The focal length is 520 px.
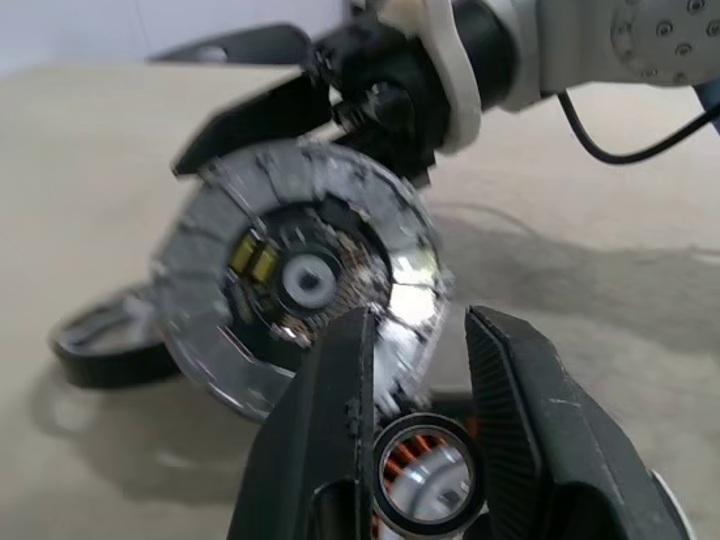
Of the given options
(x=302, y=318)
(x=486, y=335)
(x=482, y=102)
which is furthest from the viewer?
(x=482, y=102)

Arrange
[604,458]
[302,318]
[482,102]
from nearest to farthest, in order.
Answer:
[604,458], [302,318], [482,102]

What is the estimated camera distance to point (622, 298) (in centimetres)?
26.0

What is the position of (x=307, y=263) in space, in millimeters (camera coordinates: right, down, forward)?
(-16, -2, 155)

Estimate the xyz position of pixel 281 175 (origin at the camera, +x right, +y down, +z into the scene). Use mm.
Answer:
(-23, -28, 154)

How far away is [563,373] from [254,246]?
0.103m

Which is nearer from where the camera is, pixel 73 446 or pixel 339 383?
pixel 339 383

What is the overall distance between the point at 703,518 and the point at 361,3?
0.219 m

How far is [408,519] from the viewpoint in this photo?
0.305ft

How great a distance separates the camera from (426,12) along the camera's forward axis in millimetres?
183

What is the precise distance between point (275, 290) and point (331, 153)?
0.147 ft

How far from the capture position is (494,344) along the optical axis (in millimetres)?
82

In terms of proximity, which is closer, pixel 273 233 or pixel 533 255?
pixel 273 233

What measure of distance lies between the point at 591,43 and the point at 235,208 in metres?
0.164

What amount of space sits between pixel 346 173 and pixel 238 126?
60mm

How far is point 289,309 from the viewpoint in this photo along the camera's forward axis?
0.154 m

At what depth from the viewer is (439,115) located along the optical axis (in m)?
0.204

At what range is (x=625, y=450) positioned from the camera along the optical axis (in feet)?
0.204

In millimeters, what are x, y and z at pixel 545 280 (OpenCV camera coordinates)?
(99, 6, 274)

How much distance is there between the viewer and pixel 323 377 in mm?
75

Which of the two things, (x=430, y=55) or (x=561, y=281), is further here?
(x=561, y=281)

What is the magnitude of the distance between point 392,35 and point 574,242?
0.569ft

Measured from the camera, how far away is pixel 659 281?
0.885ft
